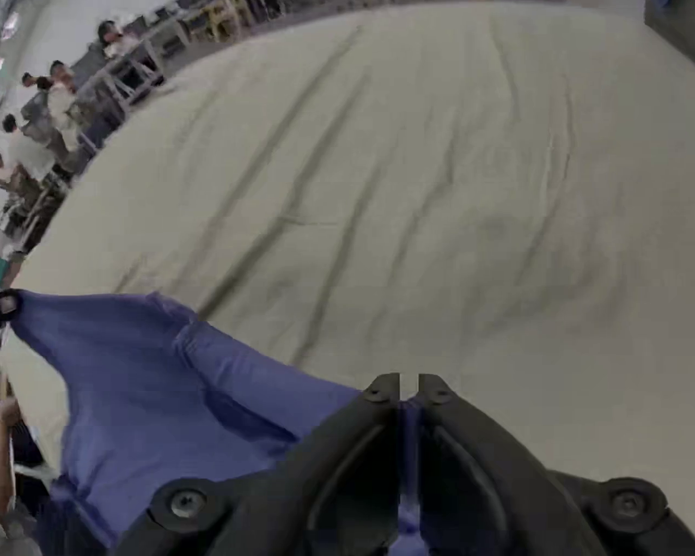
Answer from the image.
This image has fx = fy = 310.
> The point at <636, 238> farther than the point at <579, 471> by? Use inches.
2.2 in.
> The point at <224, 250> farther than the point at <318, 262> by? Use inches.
2.2 in.
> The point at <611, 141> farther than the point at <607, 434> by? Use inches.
4.4 in.
